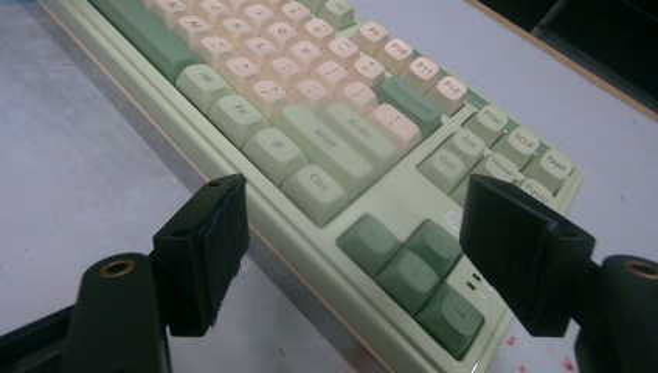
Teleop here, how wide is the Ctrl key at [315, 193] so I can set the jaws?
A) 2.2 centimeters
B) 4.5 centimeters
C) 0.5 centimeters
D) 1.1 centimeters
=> A
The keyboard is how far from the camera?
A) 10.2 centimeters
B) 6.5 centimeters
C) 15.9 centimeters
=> C
